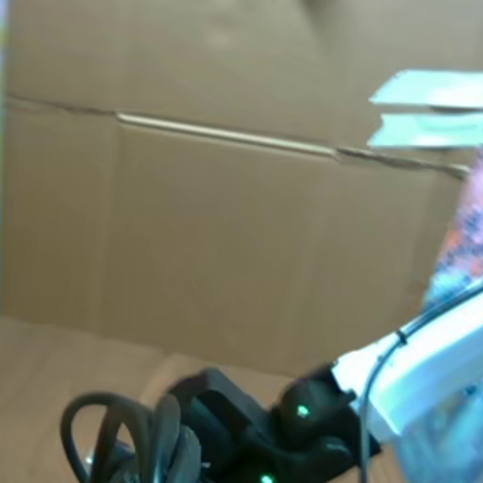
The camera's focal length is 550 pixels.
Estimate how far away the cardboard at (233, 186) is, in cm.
97.6
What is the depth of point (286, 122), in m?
0.92
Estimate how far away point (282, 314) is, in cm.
104.0
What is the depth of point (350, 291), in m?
1.00
